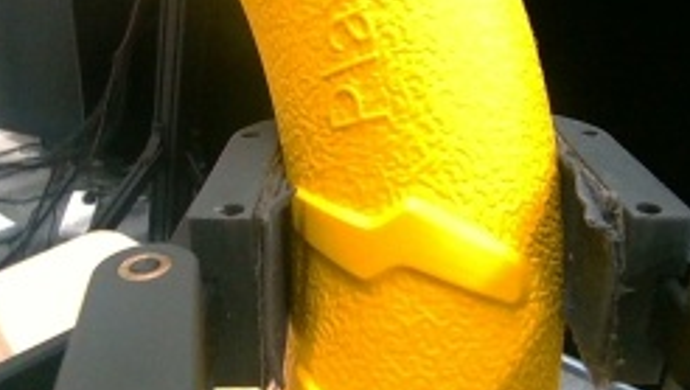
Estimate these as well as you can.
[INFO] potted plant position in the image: no potted plant in this image
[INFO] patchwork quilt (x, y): no patchwork quilt in view
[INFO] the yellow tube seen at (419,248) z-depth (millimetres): 81
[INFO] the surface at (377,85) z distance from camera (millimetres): 81
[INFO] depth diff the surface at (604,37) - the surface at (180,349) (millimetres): 935
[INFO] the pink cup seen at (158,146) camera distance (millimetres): not visible
